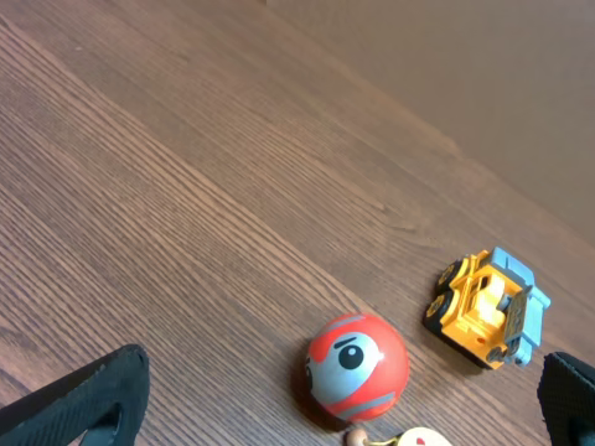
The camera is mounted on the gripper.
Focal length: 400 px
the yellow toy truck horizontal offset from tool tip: Right by 10 cm
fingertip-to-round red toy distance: 12 cm
